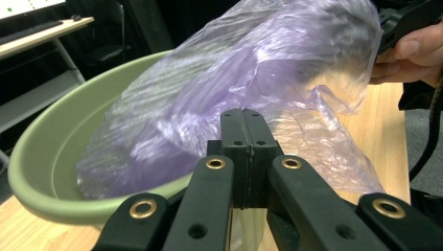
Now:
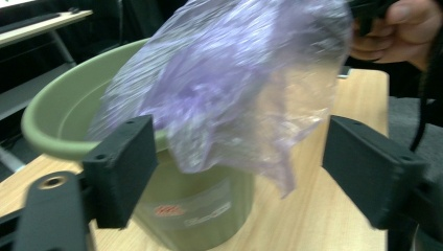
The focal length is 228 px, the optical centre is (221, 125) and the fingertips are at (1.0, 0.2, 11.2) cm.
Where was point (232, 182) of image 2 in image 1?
[243, 220]
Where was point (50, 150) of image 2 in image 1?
[35, 210]
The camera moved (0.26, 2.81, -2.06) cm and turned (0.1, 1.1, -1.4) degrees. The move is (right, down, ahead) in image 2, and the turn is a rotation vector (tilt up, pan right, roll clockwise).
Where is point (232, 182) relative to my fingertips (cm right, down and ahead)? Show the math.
Same point in image 1: (243, 220)
Lens distortion: small
Corrected for the turn = (243, 220) rotated by (-0.1, -1.1, 1.4) degrees = (236, 221)
Parallax in y = 221 - 182 = 39 px
Pixels from centre = 221 - 125 = 96 px
Depth = (focal length * move down - pixels from centre * move ahead) / parallax = (228 * 2.81 - 96 * (-2.06)) / 39 = (640.68 - (-197.76)) / 39 = 838.44 / 39 = 21.5 cm
Right of the camera = (x - centre x) * depth / focal length = (232 - 221) * 21.5 / 228 = 1.0 cm
Down from the camera = (y - centre y) * depth / focal length = (182 - 125) * 21.5 / 228 = 5.4 cm
Offset = (right, down, depth) - fingertips = (1.0, 5.4, 21.5) - (1.0, 0.2, 11.2) = (0.0, 5.2, 10.3) cm
Between the fingers? no
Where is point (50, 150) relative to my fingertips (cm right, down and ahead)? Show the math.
Same point in image 1: (35, 210)
Lens distortion: small
Corrected for the turn = (35, 210) rotated by (-0.1, -1.1, 1.4) degrees = (25, 207)
Parallax in y = 207 - 150 = 57 px
Pixels from centre = 207 - 125 = 82 px
Depth = (focal length * move down - pixels from centre * move ahead) / parallax = (228 * 2.81 - 82 * (-2.06)) / 57 = (640.68 - (-168.92)) / 57 = 809.6 / 57 = 14.2 cm
Right of the camera ~ -10.8 cm
Down from the camera ~ 1.5 cm
Offset = (right, down, depth) - fingertips = (-10.8, 1.5, 14.2) - (1.0, 0.2, 11.2) = (-11.8, 1.3, 3.0) cm
Between the fingers? no
